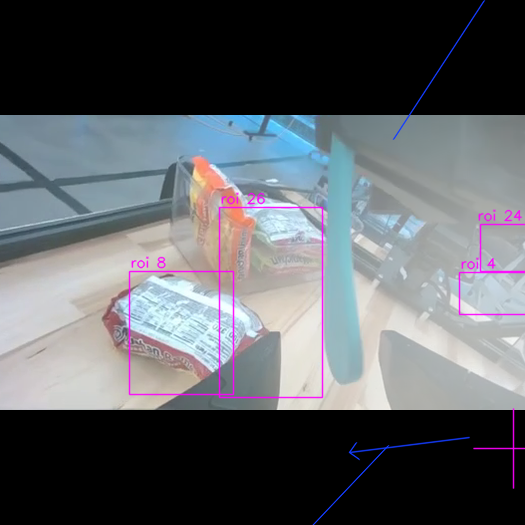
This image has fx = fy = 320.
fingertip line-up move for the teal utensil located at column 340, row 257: 0.1 cm right / 3.0 cm up
